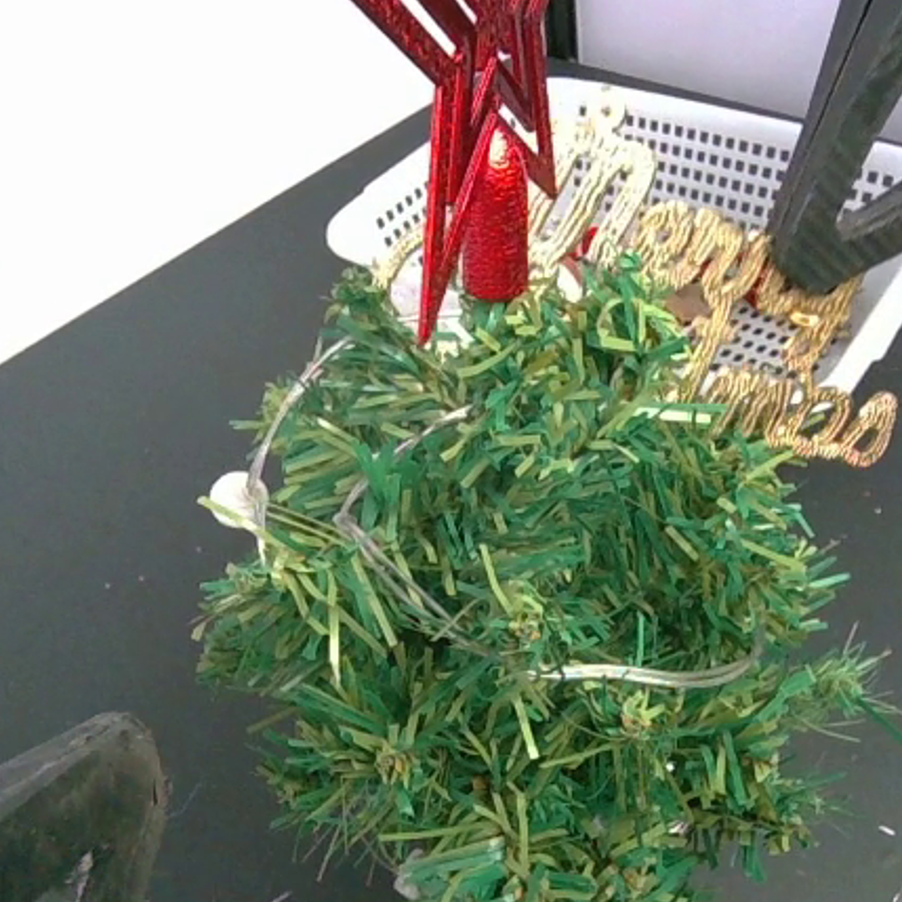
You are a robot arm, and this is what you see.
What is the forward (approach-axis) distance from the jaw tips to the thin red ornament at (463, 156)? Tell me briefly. 5.4 centimeters more.
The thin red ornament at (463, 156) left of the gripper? yes
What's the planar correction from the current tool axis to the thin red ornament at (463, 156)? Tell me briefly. Move 1.3 centimeters to the left and 6.1 centimeters up.
